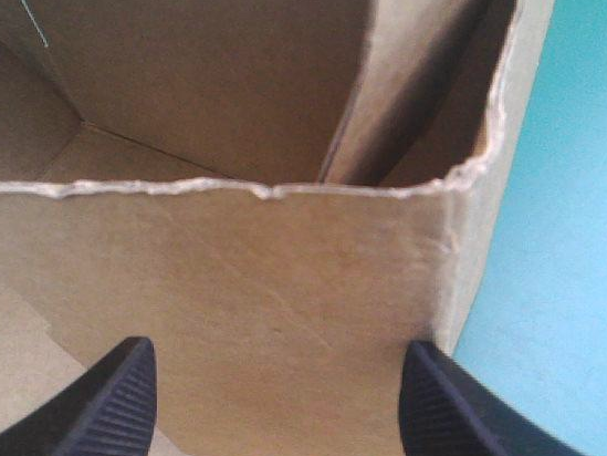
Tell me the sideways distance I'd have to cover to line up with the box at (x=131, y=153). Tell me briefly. Probably 91 millimetres to the left.
